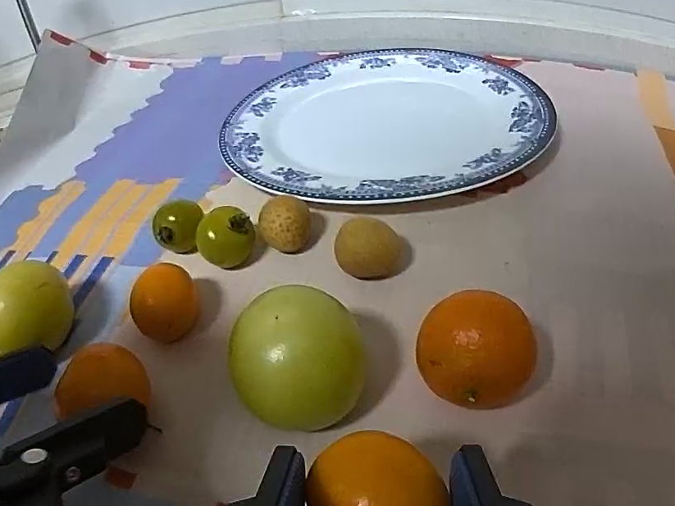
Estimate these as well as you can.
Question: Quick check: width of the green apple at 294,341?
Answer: About 45 mm

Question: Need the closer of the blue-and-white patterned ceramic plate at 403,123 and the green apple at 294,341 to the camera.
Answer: The green apple

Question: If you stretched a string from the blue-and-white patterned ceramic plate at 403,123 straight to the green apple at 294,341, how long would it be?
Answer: About 213 mm

